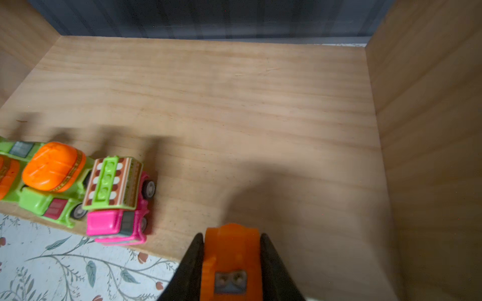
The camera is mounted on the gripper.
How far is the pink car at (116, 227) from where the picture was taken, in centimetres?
9.7 centimetres
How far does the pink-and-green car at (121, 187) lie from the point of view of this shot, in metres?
0.101 metres
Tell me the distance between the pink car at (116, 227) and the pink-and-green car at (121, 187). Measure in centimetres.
2.1 centimetres
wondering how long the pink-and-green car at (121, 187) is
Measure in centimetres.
5.3 centimetres
